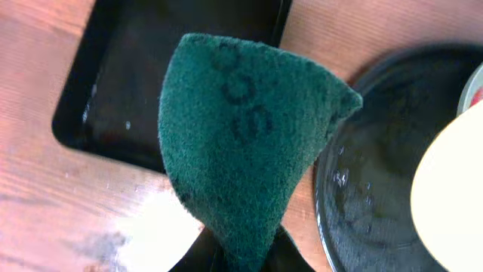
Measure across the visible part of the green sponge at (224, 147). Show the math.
Real size ≈ 5.0 cm
Endpoints: (187, 207), (284, 51)
Size in the image = sqrt((284 - 187)^2 + (207 - 51)^2) = 184 px
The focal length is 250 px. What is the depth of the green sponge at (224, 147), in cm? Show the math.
Distance from the camera = focal length * real size / size in the image = 250 * 5.0 / 184 = 6.8 cm
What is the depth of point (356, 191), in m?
0.290
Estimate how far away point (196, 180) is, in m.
0.066
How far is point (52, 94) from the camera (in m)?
0.266
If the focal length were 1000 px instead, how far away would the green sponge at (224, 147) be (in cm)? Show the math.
Distance from the camera = focal length * real size / size in the image = 1000 * 5.0 / 184 = 27.2 cm
